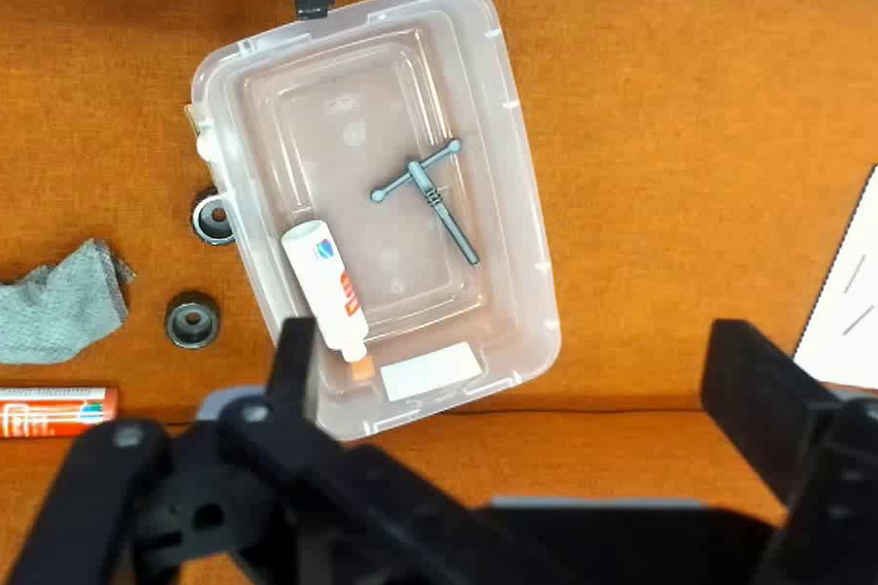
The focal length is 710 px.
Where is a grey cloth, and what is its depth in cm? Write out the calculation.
Location: (26, 321)
Edges: (21, 279), (52, 363)
Apparent size = √((52 − 21)² + (363 − 279)²) = 90 px
Actual size ≈ 10.0 cm
Depth = focal length × actual size / apparent size = 710 × 10.0 / 90 = 78.9 cm
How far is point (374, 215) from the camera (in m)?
0.763
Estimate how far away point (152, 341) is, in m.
0.811
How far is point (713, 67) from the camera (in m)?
0.749
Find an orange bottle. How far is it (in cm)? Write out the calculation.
Location: (14, 413)
Edges: (32, 387), (32, 436)
Apparent size = 436 − 387 = 49 px
Actual size ≈ 5.4 cm
Depth = focal length × actual size / apparent size = 710 × 5.4 / 49 = 78.2 cm
